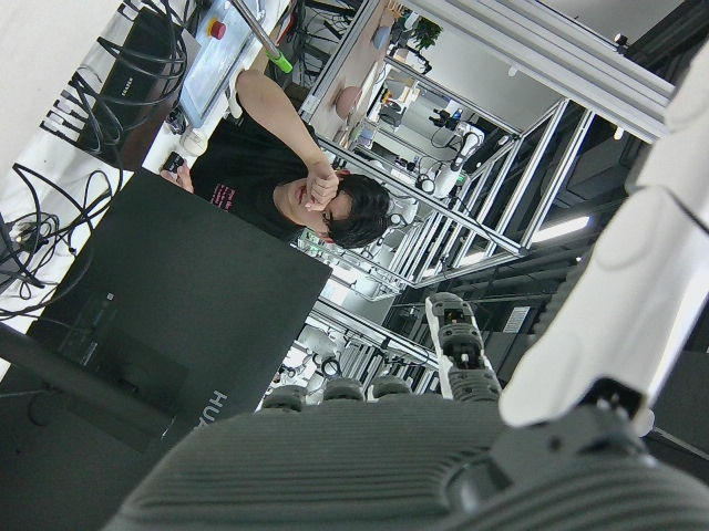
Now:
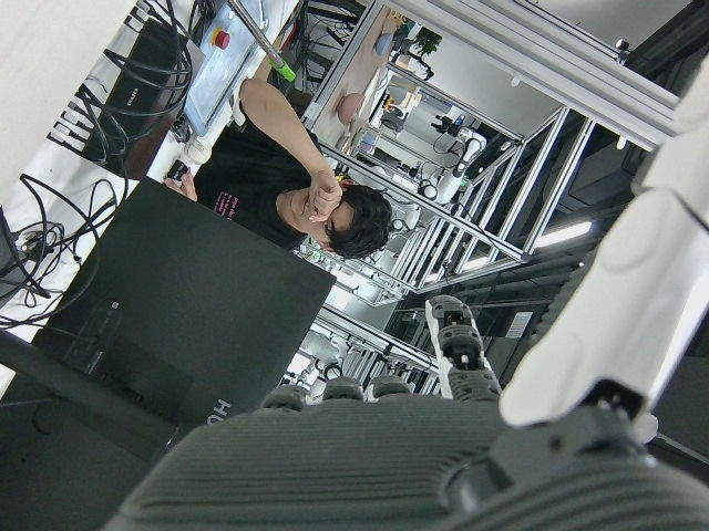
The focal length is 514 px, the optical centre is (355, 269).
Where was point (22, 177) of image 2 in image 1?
[15, 167]
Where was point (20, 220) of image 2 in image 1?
[14, 211]
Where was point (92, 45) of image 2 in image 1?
[85, 32]
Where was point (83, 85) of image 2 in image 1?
[77, 74]
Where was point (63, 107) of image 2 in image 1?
[56, 96]
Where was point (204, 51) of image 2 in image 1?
[199, 41]
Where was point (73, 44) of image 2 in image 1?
[66, 31]
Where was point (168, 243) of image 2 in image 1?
[164, 235]
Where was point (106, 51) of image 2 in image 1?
[100, 39]
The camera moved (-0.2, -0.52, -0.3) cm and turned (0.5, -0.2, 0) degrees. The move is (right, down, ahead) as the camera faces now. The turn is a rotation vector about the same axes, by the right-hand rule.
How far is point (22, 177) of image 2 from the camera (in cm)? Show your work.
In image 1: (15, 167)
Lens distortion: small
With the camera's turn undone = (15, 167) rotated by (-0.5, 0.2, 0) degrees = (18, 172)
Shift in y = 172 - 177 = -5 px, too small to triangulate
Depth ≈ 59.9 cm
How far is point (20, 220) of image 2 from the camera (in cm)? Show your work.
In image 1: (14, 211)
Lens distortion: small
With the camera's turn undone = (14, 211) rotated by (-0.5, 0.2, 0) degrees = (17, 216)
Shift in y = 216 - 220 = -4 px, too small to triangulate
Depth ≈ 68.8 cm
